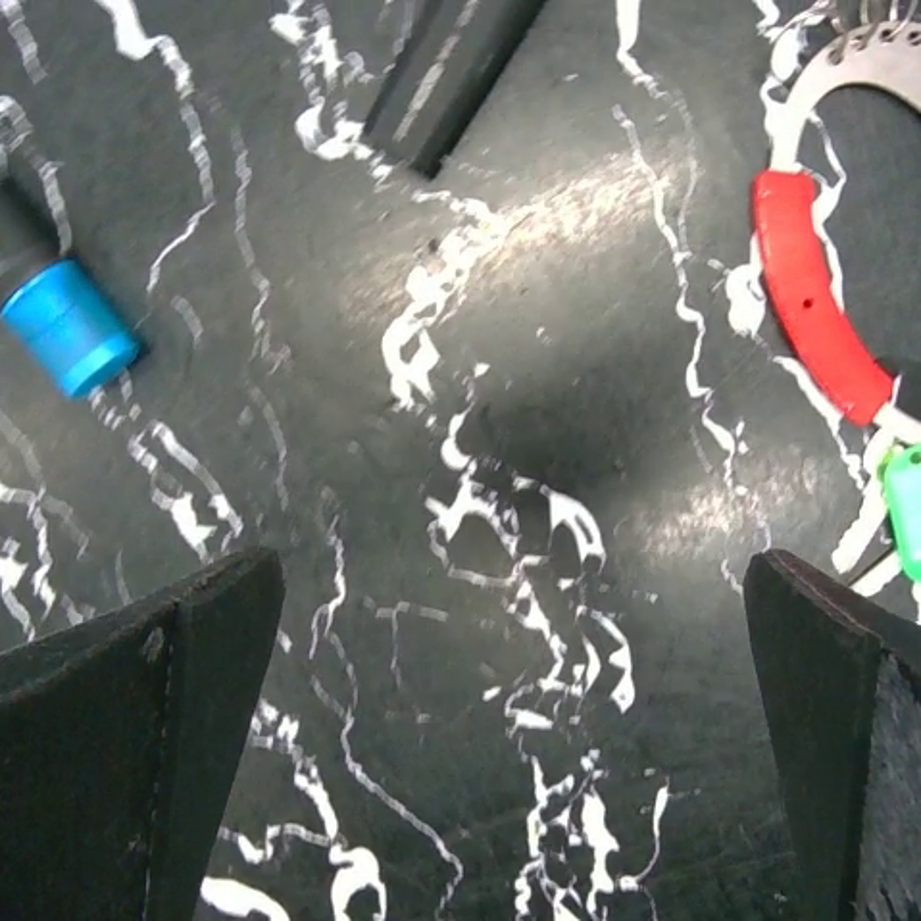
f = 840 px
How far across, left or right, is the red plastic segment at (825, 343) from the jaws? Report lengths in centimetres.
right 9.1 centimetres
